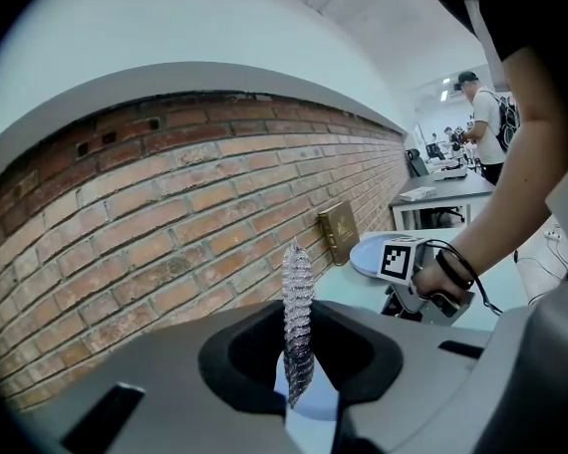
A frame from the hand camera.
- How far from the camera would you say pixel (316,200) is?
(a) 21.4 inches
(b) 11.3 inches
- (a) 21.4 inches
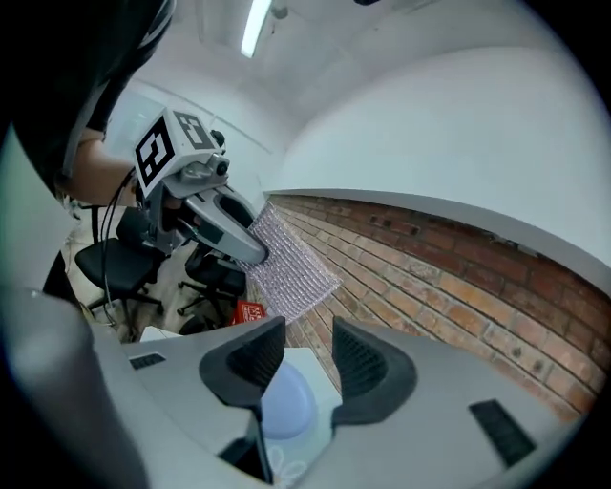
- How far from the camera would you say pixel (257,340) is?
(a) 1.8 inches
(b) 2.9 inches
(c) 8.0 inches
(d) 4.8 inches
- (b) 2.9 inches
